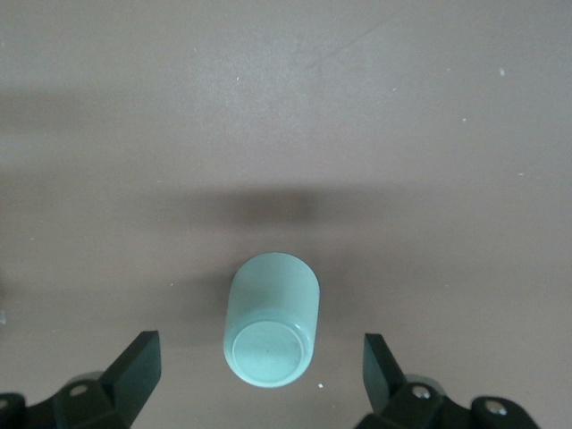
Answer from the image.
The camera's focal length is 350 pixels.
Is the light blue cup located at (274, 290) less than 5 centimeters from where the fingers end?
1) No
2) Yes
1
